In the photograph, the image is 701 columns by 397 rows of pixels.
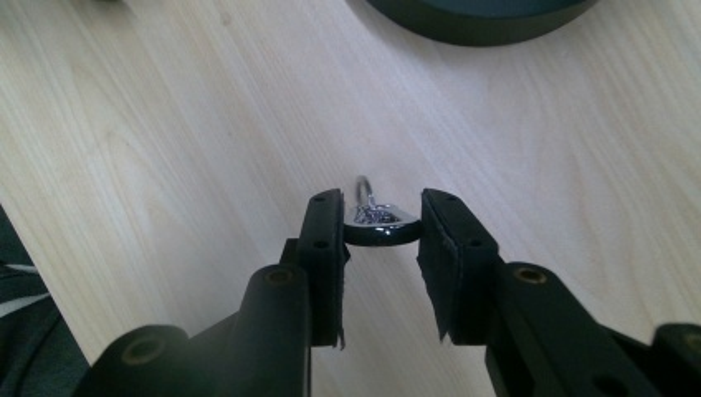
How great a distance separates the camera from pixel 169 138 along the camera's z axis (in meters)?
0.180

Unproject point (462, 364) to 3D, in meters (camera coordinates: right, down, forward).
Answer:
(0.054, 0.080, 0.173)

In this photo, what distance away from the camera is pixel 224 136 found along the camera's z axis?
6.99 inches

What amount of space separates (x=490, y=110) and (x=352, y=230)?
106 mm

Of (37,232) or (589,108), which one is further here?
(37,232)

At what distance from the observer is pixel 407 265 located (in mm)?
173

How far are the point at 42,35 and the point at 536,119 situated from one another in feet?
0.819

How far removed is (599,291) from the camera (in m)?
0.167

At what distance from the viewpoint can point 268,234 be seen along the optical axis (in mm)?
177

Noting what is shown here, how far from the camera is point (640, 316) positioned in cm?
16.6

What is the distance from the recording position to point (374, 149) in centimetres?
17.2

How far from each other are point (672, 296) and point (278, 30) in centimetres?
22.4

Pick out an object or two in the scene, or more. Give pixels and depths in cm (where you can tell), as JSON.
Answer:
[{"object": "pale worktop", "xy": [166, 124], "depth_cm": 18.0}, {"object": "small metal ring", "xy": [379, 225]}]

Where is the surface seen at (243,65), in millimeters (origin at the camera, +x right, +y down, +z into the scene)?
(-52, -65, 176)

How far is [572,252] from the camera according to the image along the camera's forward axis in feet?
0.550

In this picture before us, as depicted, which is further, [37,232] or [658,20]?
[37,232]

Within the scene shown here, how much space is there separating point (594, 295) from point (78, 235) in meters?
0.257
